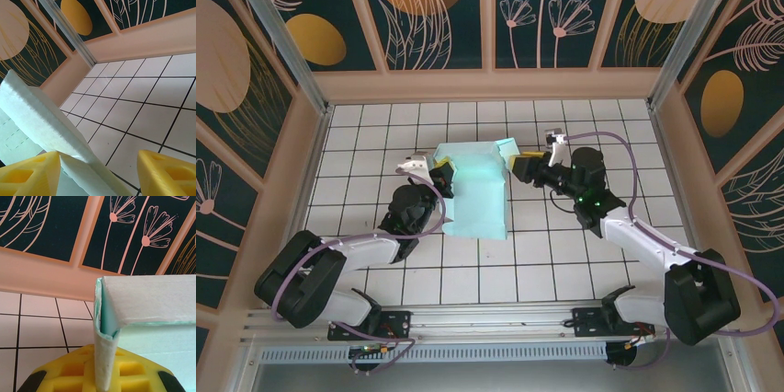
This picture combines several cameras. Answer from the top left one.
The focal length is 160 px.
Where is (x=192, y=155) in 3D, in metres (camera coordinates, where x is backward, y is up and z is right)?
(-0.291, -0.103, 0.170)

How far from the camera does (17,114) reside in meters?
0.092

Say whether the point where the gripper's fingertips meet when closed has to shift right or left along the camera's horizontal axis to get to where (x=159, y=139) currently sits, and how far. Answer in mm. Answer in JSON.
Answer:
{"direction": "right", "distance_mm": 132}

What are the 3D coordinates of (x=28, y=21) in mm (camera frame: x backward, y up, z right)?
(-685, 331, -299)

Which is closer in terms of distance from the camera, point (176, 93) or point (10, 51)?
point (176, 93)

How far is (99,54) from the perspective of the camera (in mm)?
823

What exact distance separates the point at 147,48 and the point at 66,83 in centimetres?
42.4

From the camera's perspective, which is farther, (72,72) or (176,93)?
(72,72)

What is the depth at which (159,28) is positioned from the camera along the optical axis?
1.697 ft

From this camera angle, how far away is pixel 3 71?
25.40 inches

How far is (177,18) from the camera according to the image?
18.08 inches

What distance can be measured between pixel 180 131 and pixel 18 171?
33.6cm

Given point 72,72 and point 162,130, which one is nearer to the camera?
point 162,130

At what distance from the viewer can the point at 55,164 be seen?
8.5cm

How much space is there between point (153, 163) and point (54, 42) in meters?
0.785

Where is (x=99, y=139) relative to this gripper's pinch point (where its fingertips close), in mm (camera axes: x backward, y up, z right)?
(-357, -80, 3)

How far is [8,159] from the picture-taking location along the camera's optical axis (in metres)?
0.103

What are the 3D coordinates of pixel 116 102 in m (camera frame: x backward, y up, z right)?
(-0.519, -0.015, 0.058)

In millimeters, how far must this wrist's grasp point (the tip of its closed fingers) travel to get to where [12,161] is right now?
58

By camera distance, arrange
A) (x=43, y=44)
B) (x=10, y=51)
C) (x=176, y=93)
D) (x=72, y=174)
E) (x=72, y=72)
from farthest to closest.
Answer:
(x=72, y=72)
(x=43, y=44)
(x=10, y=51)
(x=176, y=93)
(x=72, y=174)

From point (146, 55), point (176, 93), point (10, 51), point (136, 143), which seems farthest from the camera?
point (10, 51)

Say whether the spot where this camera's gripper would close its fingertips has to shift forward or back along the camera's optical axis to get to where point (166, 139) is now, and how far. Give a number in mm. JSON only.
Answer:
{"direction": "forward", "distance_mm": 247}

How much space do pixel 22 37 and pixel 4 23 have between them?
0.256 ft

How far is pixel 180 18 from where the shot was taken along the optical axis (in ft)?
1.490

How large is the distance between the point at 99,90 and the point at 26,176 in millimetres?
561

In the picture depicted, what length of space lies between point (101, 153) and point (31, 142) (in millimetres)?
328

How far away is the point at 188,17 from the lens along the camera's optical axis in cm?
44.0
